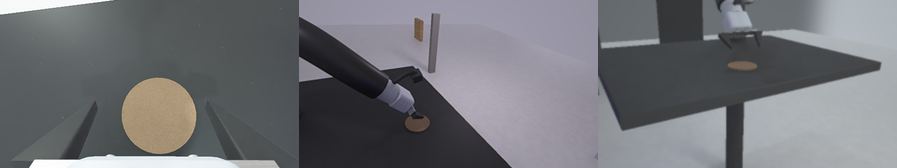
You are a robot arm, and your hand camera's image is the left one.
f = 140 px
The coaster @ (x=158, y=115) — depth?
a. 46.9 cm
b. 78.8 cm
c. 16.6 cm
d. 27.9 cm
c

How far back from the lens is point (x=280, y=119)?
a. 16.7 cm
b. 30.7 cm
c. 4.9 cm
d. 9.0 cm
a

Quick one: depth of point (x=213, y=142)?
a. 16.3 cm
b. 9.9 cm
a

